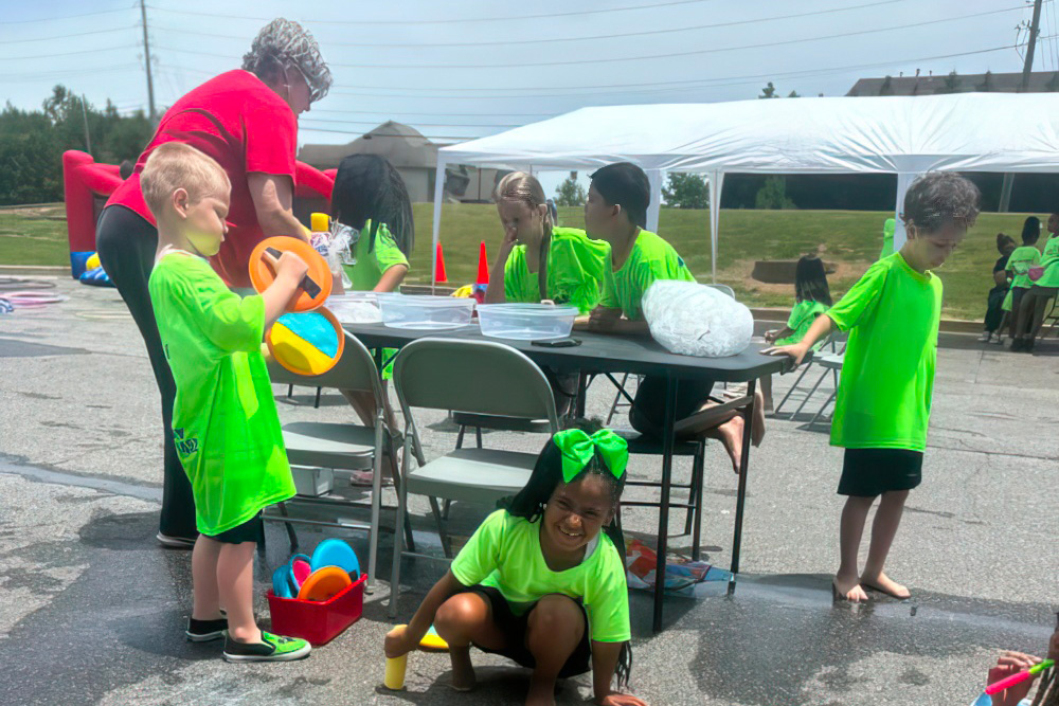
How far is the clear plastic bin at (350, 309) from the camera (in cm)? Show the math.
Edges: (325, 304), (378, 304)
Actual span ≈ 22.4 cm
Span in pixels = 378 − 325 = 53 px
Focal length ≈ 970 px
Distance = focal length × actual span / span in pixels = 970 × 22.4 / 53 = 410.0 cm
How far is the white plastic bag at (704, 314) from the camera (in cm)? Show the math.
Edges: (642, 312), (753, 326)
Actual span ≈ 39.0 cm
Span in pixels = √((753 − 642)² + (326 − 312)²) = 112 px
Distance = focal length × actual span / span in pixels = 970 × 39.0 / 112 = 337.8 cm
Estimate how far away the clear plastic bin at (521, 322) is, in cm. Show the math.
Edges: (477, 315), (578, 315)
Actual span ≈ 38.0 cm
Span in pixels = 578 − 477 = 101 px
Distance = focal length × actual span / span in pixels = 970 × 38.0 / 101 = 365.0 cm
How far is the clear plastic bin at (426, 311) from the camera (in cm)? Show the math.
Edges: (379, 308), (473, 313)
Actual span ≈ 37.8 cm
Span in pixels = √((473 − 379)² + (313 − 308)²) = 94 px
Distance = focal length × actual span / span in pixels = 970 × 37.8 / 94 = 390.1 cm
